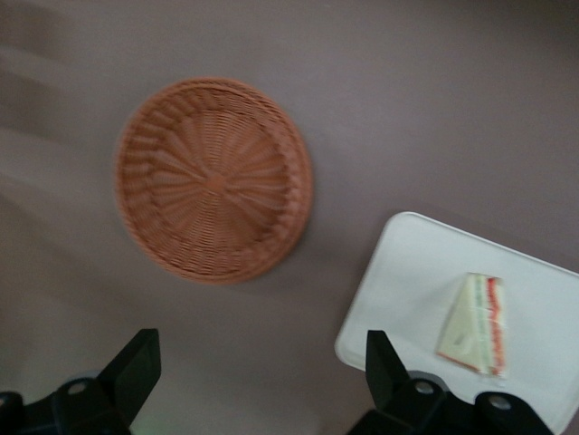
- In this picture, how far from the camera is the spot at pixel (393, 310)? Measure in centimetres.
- 55.3 centimetres.
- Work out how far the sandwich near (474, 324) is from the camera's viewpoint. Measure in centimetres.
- 53.7 centimetres.
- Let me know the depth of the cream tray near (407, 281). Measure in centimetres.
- 54.3 centimetres.
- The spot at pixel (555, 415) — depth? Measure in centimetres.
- 54.9 centimetres.
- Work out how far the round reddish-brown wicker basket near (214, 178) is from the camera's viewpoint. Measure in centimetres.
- 54.5 centimetres.
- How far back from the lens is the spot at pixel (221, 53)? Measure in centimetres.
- 52.3 centimetres.
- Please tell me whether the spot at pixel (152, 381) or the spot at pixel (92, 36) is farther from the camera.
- The spot at pixel (92, 36).
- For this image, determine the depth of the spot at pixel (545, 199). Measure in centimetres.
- 50.5 centimetres.
